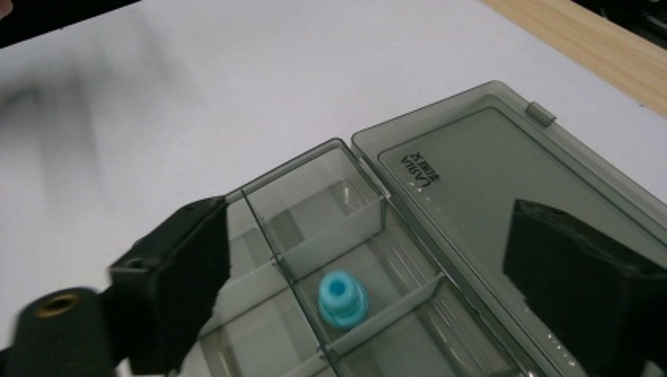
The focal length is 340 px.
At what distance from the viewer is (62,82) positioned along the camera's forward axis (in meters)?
0.334

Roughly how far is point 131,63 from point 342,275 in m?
0.318

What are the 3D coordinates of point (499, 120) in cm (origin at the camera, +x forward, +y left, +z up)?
(24.5, -12.0, 4.9)

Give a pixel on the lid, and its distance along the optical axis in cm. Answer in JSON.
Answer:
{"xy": [502, 173], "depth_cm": 22.3}

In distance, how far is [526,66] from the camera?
0.909 ft

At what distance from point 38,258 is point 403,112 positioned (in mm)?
279

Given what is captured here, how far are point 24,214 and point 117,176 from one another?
70mm

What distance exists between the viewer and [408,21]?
0.325 m

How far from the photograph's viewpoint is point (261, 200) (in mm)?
199

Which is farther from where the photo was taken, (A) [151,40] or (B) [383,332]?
(A) [151,40]

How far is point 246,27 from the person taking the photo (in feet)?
1.148

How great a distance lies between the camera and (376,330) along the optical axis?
17.6cm

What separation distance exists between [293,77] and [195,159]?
0.360 ft

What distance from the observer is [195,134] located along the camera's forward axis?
27.8 centimetres

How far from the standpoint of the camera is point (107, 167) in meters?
0.269

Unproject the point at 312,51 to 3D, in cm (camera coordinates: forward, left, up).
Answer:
(31.8, 1.9, 12.8)

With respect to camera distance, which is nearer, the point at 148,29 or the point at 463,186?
the point at 463,186

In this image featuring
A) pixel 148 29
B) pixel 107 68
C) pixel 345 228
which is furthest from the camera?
pixel 148 29
